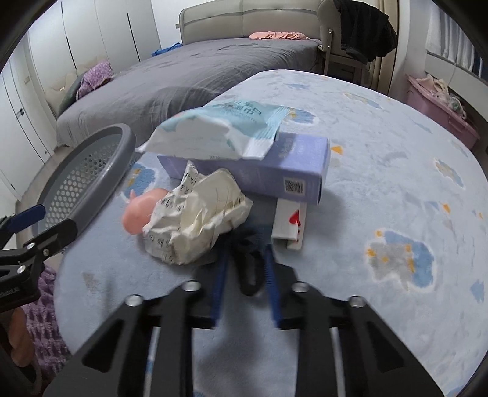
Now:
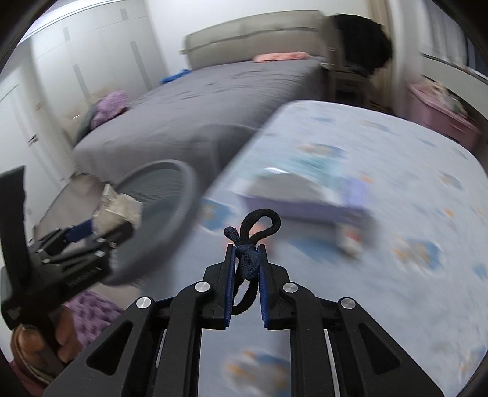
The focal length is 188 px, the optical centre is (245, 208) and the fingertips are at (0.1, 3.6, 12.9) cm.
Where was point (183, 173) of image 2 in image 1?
[122, 137]
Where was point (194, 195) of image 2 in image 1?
[121, 160]
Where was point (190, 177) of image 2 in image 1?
[124, 141]
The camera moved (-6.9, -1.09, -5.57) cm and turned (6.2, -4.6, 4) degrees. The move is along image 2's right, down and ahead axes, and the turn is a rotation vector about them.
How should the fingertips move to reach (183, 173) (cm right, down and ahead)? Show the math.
Same point in image 1: (122, 137)
Lens distortion: too large to triangulate
Depth by eye ~ 30.9 cm
Right of the camera ~ -10.7 cm
Down from the camera ~ -6.1 cm
From the fingertips = (right, down, depth) - fingertips = (-10.7, -6.1, 30.9) - (0.1, 3.6, 12.9) = (-10.8, -9.7, 18.0) cm
Would the fingertips close on that exact spot? no
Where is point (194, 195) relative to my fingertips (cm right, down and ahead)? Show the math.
Same point in image 1: (121, 160)
Lens distortion: too large to triangulate
Depth by eye ~ 26.7 cm
Right of the camera ~ -7.4 cm
Down from the camera ~ -1.9 cm
From the fingertips = (right, down, depth) - fingertips = (-7.4, -1.9, 26.7) - (0.1, 3.6, 12.9) = (-7.5, -5.5, 13.8) cm
Would the fingertips close on that exact spot? no
